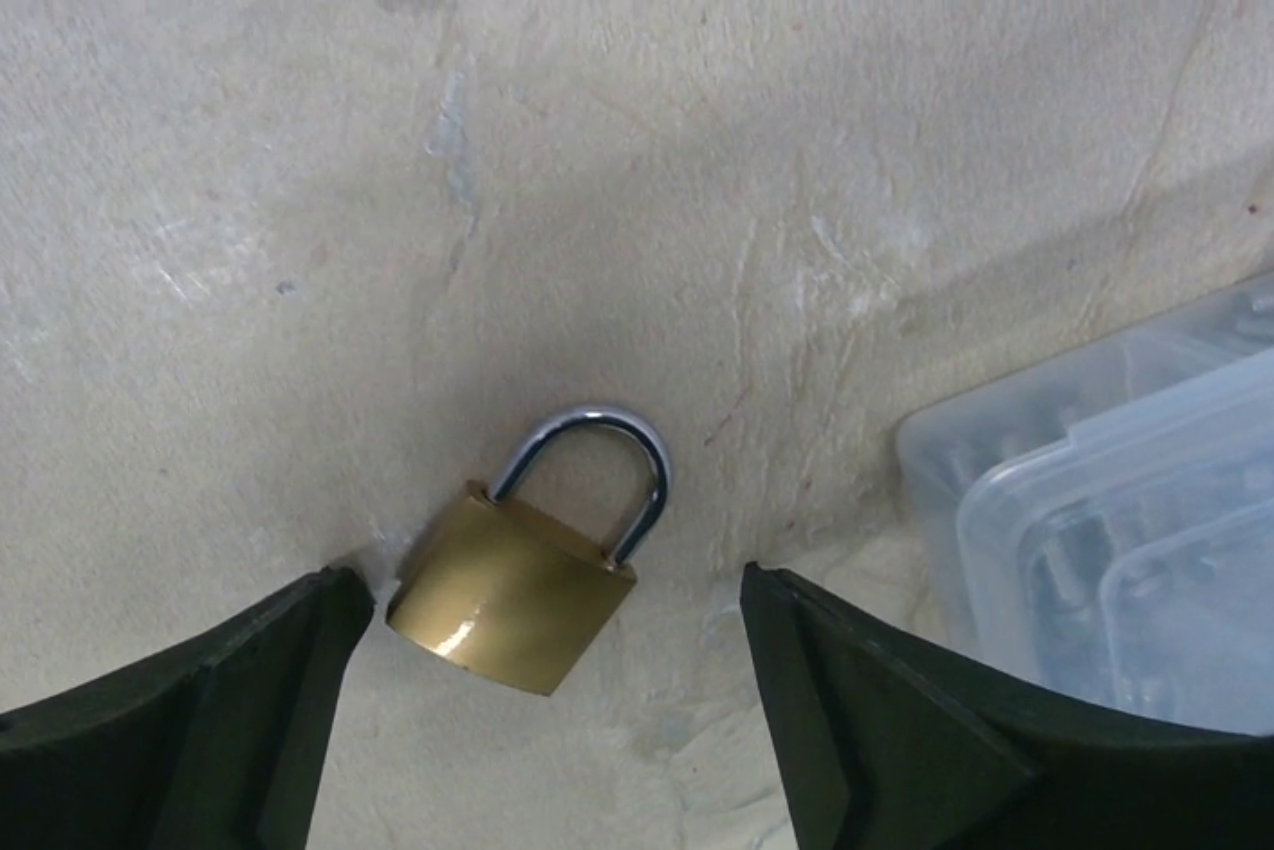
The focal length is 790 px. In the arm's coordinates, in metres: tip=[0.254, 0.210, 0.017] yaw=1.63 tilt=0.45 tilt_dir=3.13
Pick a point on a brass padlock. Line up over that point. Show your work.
Brass padlock: pixel (511, 591)
Spot straight below the gripper: (551, 582)
Error right in the picture ~ -0.008 m
Error up in the picture ~ -0.001 m
Picture right, in the arm's axes = (cos(yaw), sin(yaw)) = (cos(1.63), sin(1.63)) = (-0.059, 0.998)
Picture up, in the arm's axes = (-sin(yaw), cos(yaw)) = (-0.998, -0.059)
Move = error right * picture right + error up * picture up = -0.008 * (-0.059, 0.998) + (-0.001) * (-0.998, -0.059) = (0.001, -0.008) m
New position = tip + move = (0.254, 0.210) + (0.001, -0.008) = (0.255, 0.202) m
Length of the move = sqrt(0.001**2 + (-0.008)**2) = 0.008 m
Lined up before the move (within 0.02 m)? 0.008 < 0.02, so yes
